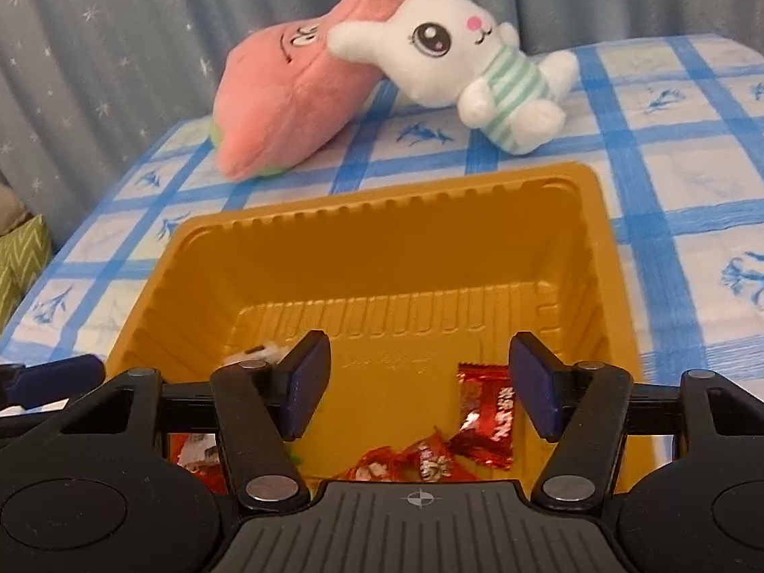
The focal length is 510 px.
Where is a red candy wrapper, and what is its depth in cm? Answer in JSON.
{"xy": [486, 396], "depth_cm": 23.0}
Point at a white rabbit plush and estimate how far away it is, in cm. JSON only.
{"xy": [445, 51], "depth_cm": 35.0}
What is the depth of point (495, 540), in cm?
4.8
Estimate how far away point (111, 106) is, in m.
0.744
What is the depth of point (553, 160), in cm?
38.8
